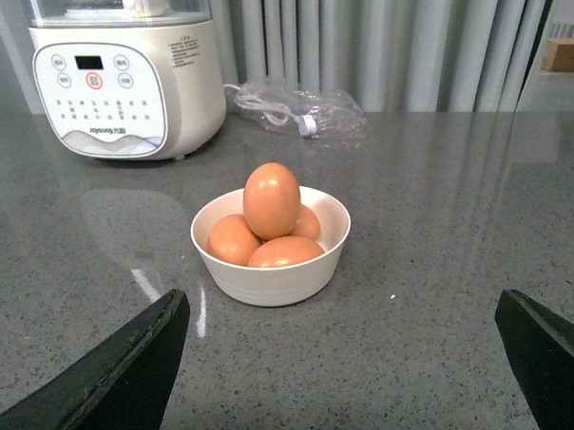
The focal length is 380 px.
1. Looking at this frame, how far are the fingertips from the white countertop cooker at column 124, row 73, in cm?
41.8 centimeters
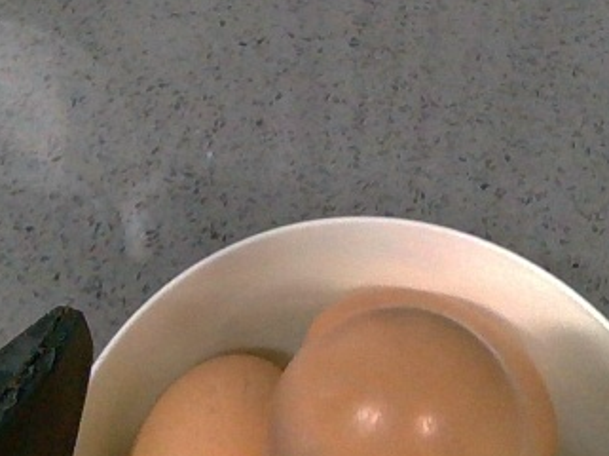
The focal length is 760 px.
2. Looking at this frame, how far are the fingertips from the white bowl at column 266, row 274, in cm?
6.8 centimeters
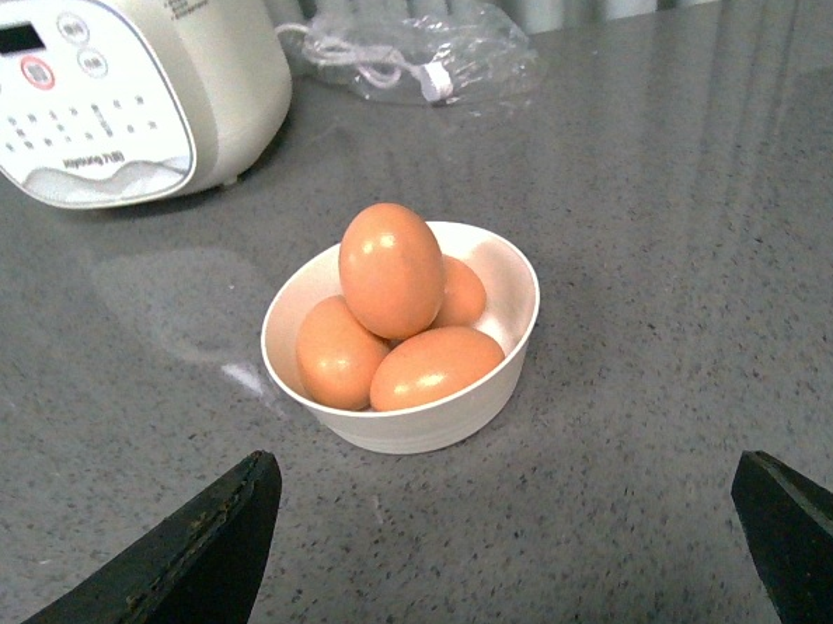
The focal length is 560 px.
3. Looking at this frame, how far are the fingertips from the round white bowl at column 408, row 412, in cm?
9.6 centimeters
